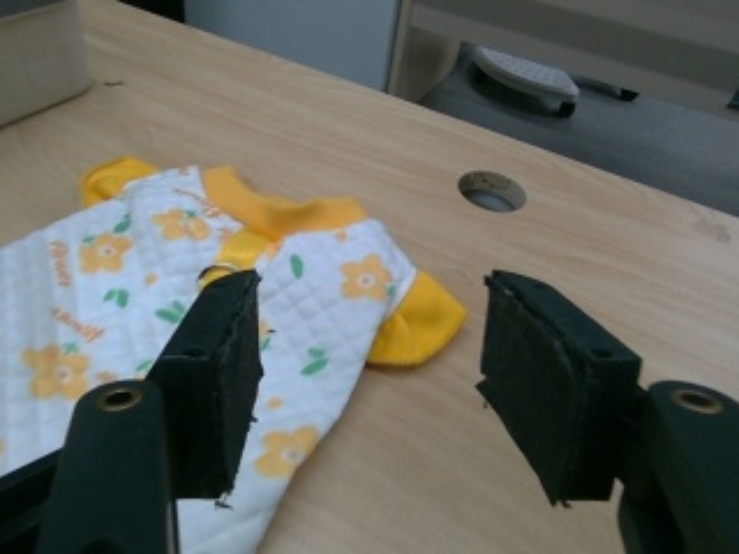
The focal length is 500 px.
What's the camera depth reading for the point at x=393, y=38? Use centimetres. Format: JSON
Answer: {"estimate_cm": 133.0}
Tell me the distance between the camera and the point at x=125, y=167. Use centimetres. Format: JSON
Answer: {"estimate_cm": 31.3}
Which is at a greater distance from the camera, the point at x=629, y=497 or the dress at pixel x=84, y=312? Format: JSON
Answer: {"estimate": "dress at pixel x=84, y=312"}
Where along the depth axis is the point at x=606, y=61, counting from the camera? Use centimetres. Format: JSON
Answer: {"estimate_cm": 119.6}
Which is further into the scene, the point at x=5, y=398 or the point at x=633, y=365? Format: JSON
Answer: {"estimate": "point at x=5, y=398"}
